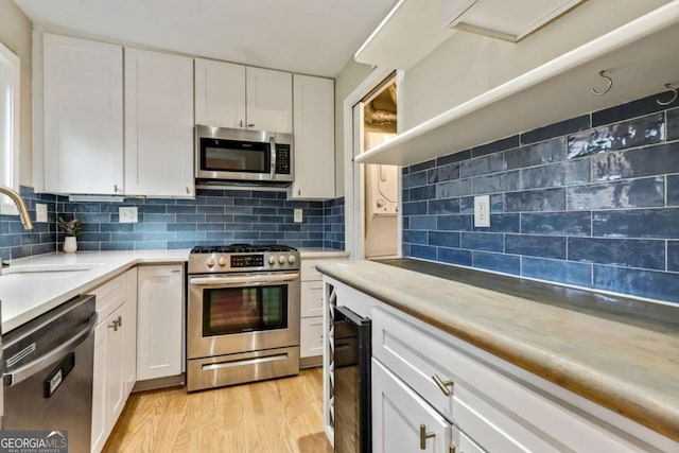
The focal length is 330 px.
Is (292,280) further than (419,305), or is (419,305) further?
(292,280)

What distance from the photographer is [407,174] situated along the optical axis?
5.87 feet

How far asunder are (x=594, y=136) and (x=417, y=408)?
885 millimetres

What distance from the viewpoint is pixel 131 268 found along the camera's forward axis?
2051mm

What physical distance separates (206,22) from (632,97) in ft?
7.41

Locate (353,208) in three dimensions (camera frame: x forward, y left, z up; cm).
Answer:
(260, -11, 14)

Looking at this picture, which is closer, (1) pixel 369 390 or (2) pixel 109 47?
(1) pixel 369 390

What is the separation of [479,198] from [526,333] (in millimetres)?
833

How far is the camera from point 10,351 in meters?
0.83

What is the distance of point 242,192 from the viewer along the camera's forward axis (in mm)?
2930

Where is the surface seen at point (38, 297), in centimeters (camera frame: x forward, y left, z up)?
(103, 94, -22)

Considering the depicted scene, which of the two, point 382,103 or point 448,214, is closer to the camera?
point 448,214

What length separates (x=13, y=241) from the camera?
1904 mm

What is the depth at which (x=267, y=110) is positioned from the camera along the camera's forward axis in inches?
107

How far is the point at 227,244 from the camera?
288 centimetres

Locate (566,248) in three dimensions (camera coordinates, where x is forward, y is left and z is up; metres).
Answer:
(1.00, -0.68, -0.07)

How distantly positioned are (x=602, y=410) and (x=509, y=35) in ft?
3.57

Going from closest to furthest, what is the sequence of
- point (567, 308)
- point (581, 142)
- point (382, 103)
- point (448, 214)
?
1. point (567, 308)
2. point (581, 142)
3. point (448, 214)
4. point (382, 103)

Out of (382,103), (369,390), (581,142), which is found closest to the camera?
(581,142)

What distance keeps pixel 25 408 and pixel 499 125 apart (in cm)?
160

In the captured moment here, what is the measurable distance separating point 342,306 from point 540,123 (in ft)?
3.17

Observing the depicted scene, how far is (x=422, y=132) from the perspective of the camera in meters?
1.11

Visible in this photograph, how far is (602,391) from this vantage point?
0.42m
